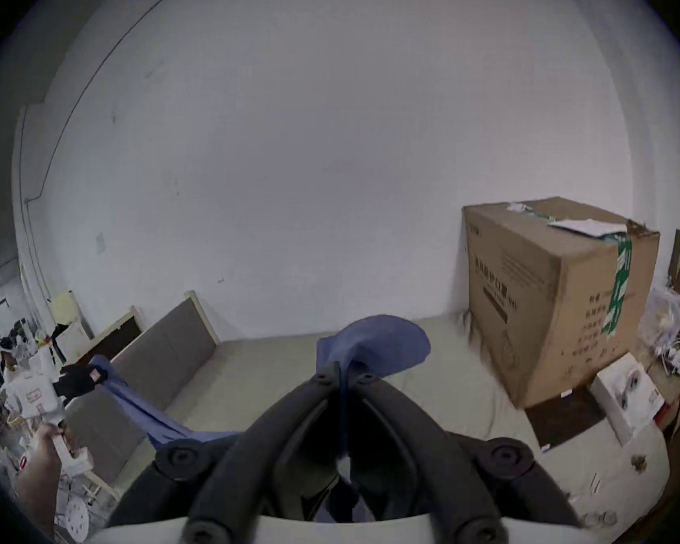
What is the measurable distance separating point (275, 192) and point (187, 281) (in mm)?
824

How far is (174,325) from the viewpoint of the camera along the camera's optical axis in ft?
3.386

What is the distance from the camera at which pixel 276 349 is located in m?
1.128

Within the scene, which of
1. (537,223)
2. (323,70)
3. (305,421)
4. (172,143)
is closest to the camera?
(305,421)

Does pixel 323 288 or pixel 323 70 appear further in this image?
pixel 323 288

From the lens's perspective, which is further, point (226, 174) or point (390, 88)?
point (226, 174)

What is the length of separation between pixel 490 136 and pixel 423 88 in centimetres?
33.5

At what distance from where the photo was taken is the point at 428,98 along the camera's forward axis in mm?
689

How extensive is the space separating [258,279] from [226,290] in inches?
9.42

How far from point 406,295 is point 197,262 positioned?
3.785 ft

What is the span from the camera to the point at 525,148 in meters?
0.676

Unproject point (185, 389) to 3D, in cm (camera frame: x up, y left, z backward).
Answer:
(-62.7, 82.0, -92.7)

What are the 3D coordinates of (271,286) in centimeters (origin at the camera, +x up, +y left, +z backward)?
(-7.5, 35.0, -112.9)

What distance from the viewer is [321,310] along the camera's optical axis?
3.727ft

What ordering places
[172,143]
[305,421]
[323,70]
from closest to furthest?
[305,421], [323,70], [172,143]

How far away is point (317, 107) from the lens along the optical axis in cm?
77.4

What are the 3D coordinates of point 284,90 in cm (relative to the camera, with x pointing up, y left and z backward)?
(77.2, 23.8, -75.4)

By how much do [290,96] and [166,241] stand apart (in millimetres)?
1074

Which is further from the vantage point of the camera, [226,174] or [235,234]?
[235,234]

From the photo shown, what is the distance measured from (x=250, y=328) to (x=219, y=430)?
2.165 ft

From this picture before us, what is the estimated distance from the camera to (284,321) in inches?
47.22

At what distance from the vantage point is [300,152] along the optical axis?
85.9 centimetres

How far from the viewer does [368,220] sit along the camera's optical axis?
0.935 metres
